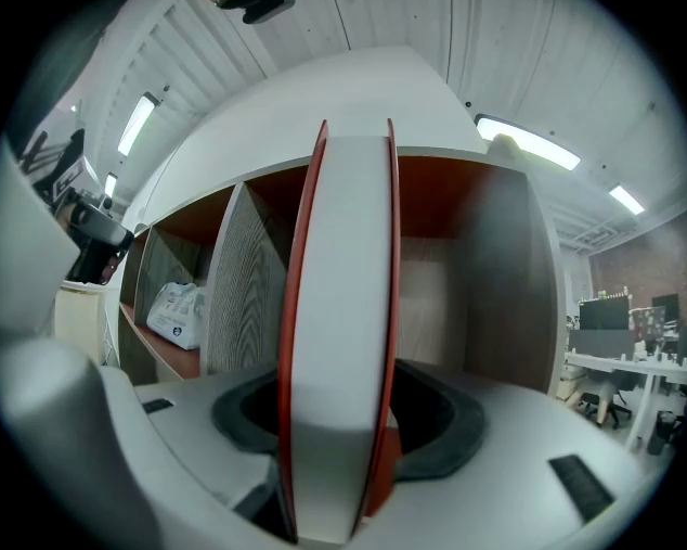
Estimate depth: the surface at 429,352.

181mm

how far away is the surface at 387,154 from the camera in this shot

61mm

Give a pixel on the upright book, and its distance along the optical axis in millimetres. If something is missing from the image, reply 'NOT_FOUND'.

339,268, 53mm

